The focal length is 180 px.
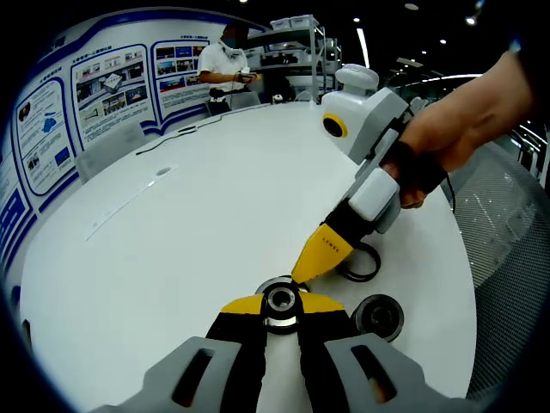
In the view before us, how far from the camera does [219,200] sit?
257 mm

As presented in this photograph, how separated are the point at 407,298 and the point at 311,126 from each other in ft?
2.015

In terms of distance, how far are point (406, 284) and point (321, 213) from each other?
130mm

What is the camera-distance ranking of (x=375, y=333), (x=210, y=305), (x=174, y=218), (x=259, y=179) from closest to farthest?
(x=375, y=333) < (x=210, y=305) < (x=174, y=218) < (x=259, y=179)

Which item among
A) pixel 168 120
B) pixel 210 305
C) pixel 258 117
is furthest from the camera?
pixel 168 120

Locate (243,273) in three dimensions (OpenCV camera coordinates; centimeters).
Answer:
(-3.3, 5.8, 16.1)

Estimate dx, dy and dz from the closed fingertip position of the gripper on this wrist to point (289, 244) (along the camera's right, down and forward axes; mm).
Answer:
(7, -24, 70)

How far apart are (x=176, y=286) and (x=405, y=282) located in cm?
22.1

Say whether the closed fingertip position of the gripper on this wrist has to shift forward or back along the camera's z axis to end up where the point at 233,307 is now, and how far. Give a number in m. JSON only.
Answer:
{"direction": "back", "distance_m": 0.027}

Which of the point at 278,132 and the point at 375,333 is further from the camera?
the point at 278,132

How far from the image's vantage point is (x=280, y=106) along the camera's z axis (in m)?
1.159

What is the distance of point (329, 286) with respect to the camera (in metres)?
0.145

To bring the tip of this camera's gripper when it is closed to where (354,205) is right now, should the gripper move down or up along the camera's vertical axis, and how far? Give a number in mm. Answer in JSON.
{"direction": "up", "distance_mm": 62}

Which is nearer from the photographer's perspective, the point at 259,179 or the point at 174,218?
the point at 174,218

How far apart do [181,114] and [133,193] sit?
7.227ft

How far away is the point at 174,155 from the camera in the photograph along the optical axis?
0.463 metres

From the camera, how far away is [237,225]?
0.695 feet

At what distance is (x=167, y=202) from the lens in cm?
26.3

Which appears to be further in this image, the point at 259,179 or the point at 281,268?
the point at 259,179

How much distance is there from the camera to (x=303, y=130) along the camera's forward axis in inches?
21.48

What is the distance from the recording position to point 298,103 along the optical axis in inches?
50.85

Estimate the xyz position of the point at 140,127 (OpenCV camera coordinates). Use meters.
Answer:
(-0.759, -0.457, 0.708)

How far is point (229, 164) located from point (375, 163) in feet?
0.990

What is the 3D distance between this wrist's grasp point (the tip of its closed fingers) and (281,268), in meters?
0.049

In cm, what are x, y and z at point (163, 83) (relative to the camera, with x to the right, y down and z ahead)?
(-136.4, -151.8, 143.2)

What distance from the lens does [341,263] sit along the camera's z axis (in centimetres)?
16.2

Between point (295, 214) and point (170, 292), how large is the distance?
16.7cm
